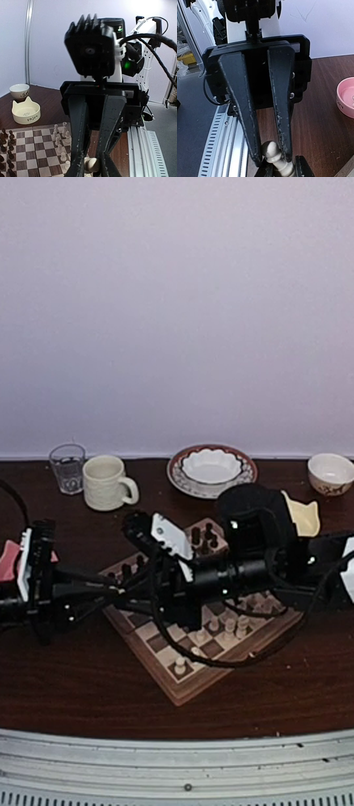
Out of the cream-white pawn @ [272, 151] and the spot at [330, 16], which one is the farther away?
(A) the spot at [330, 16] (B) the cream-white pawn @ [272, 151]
A
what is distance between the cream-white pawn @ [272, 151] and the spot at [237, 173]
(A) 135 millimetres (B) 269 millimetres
B
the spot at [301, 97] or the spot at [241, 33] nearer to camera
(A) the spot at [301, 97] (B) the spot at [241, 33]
B
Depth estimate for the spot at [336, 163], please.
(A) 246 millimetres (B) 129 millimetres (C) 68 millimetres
A
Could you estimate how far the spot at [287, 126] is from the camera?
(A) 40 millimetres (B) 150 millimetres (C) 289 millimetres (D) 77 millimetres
D
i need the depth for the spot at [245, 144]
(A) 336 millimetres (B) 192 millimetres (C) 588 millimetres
A
